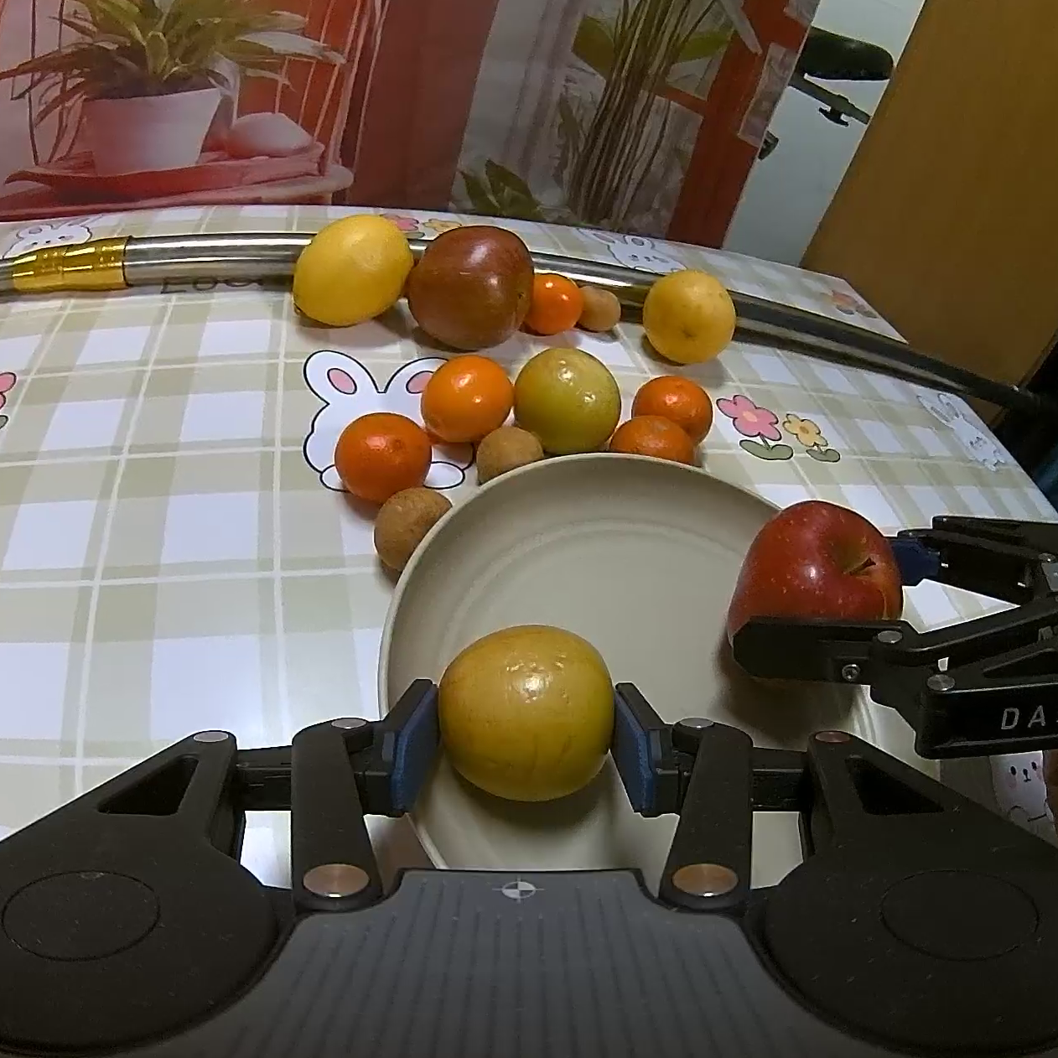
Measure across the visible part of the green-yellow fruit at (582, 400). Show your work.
True span ≈ 4.4 cm
Endpoints: (515, 400), (620, 400)
Span in the image = 620 - 515 = 105 px
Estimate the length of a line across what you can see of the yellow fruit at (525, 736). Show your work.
True span ≈ 4.1 cm
Endpoints: (525, 626), (525, 801)
Span in the image = 801 - 626 = 175 px
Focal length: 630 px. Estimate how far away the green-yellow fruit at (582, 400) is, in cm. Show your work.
Depth = focal length · true span / span in the image = 630 · 4.4 / 105 = 26.4 cm
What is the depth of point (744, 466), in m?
0.301
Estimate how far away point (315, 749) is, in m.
0.093
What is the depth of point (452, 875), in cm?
6.2
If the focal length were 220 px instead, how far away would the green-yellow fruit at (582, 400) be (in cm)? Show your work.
Depth = focal length · true span / span in the image = 220 · 4.4 / 105 = 9.2 cm
